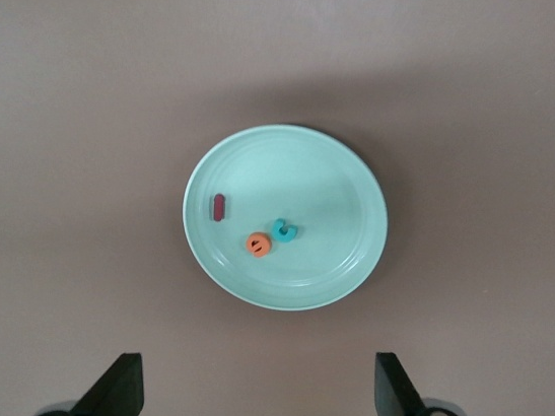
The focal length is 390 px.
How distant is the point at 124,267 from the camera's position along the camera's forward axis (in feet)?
1.50

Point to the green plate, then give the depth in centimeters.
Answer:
(332, 188), 37.8 centimeters

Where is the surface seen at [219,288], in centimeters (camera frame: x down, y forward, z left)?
(9.2, 45.0, 6.6)

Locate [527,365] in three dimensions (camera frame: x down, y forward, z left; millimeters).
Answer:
(180, 436, -284)

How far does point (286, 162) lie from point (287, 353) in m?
0.24

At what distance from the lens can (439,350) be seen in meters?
0.44

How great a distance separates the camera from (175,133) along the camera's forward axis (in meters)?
0.38

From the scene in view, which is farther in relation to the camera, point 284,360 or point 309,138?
point 284,360

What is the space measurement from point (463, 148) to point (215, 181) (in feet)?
0.76

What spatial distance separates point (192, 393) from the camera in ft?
1.73

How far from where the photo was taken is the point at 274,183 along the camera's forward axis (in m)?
0.39

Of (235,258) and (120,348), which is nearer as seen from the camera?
(235,258)

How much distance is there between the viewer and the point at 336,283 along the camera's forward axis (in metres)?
0.41

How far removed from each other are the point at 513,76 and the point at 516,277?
20.0 cm

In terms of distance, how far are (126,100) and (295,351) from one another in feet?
1.10

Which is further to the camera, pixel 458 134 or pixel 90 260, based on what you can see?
pixel 90 260

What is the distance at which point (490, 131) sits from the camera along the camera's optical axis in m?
0.34

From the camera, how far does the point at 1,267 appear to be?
1.579 feet
